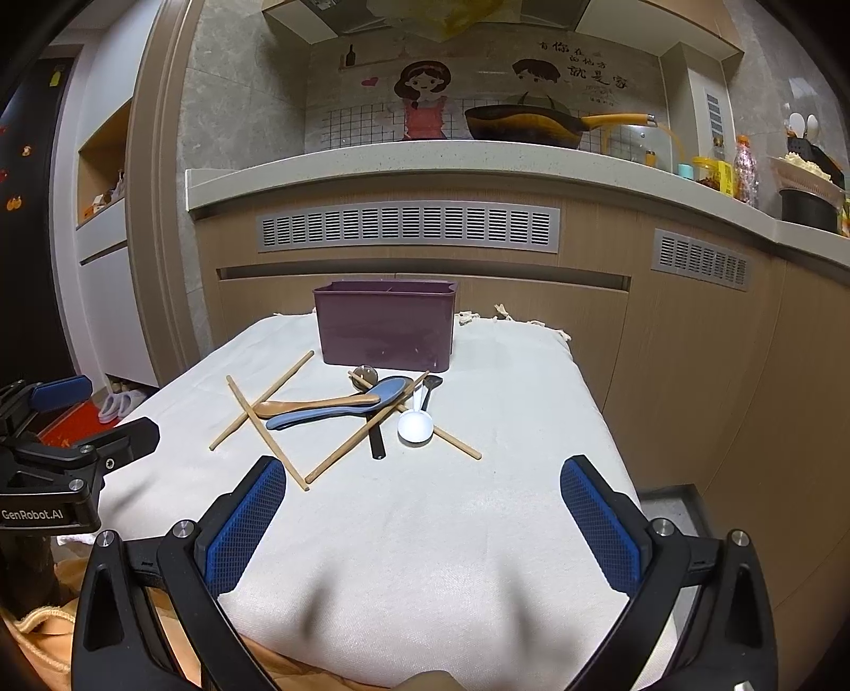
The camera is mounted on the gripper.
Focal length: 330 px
Should the camera pan right to bring the wooden spoon at <266, 409> to the centre of the shot?

No.

Suppose the wooden spoon at <266, 409> and the small white spoon at <414, 423> swapped positions. From the camera's view, which side of the wooden spoon at <266, 409> would the small white spoon at <414, 423> sit on, right or left?

Left.

